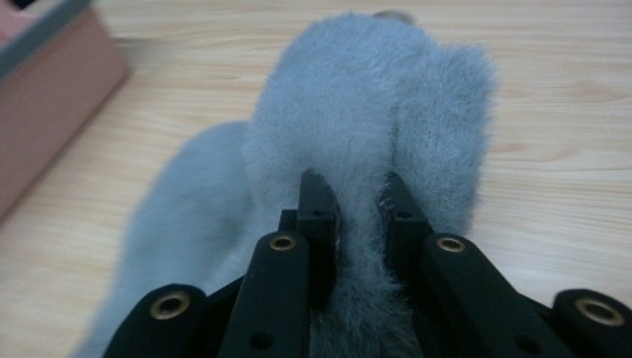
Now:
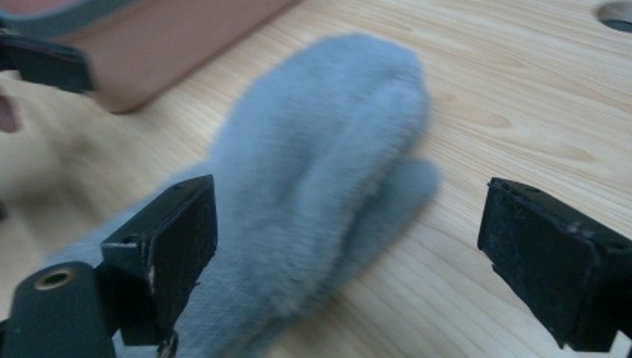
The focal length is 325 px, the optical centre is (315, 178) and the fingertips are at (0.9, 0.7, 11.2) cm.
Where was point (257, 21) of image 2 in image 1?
[87, 115]
